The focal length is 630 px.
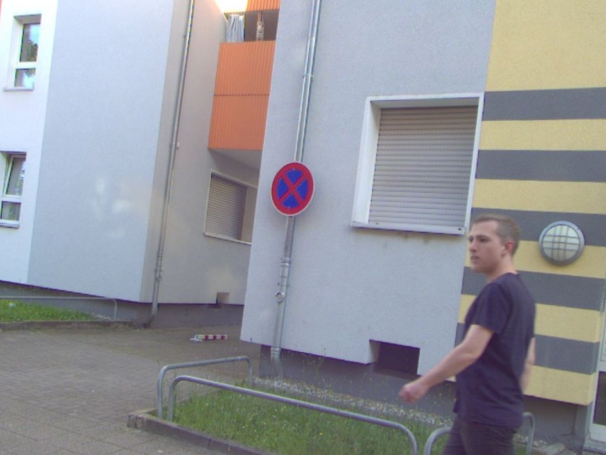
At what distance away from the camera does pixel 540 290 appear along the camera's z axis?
2.84 m

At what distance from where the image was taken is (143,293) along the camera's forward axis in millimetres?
11840

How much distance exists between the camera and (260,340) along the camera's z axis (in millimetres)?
7406

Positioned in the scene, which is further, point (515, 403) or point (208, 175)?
point (208, 175)

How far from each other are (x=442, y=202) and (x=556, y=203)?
121cm

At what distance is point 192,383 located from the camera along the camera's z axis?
7299 mm

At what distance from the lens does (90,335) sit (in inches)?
410

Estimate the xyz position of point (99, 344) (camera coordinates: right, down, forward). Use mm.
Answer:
(-3080, 1707, 9427)

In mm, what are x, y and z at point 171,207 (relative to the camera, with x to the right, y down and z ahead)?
(-2591, -374, 12476)

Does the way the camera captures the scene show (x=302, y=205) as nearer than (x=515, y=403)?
No

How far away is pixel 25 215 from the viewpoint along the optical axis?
520 inches

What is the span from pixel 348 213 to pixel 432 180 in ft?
3.15

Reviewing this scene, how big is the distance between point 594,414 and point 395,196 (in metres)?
2.94

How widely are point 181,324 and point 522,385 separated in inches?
441

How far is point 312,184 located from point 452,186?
150cm

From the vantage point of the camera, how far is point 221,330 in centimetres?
1385

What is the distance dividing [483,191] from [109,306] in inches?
328

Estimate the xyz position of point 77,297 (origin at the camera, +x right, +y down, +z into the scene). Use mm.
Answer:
(-4544, 1348, 12628)

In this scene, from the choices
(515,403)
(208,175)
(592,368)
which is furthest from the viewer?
(208,175)

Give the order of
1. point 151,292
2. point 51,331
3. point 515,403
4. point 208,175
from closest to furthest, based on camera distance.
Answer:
1. point 515,403
2. point 51,331
3. point 151,292
4. point 208,175

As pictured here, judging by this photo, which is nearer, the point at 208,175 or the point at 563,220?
the point at 563,220

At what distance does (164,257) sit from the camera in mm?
12375

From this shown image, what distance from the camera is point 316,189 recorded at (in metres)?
7.09
